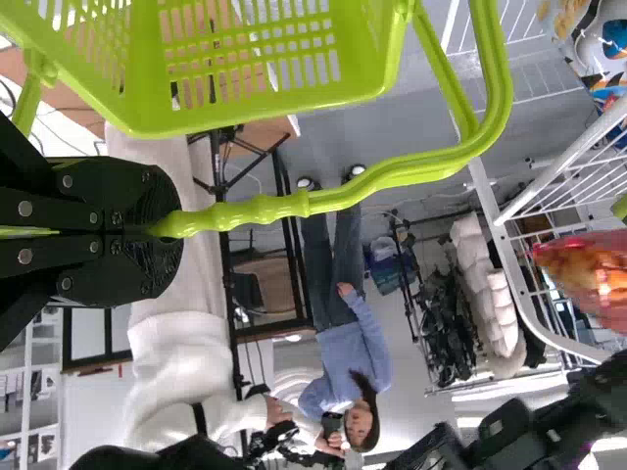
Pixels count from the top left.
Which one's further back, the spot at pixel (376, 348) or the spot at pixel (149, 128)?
The more distant is the spot at pixel (376, 348).
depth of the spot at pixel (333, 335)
Approximately 2.14 meters.
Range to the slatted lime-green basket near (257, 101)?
Its depth is about 0.32 meters.
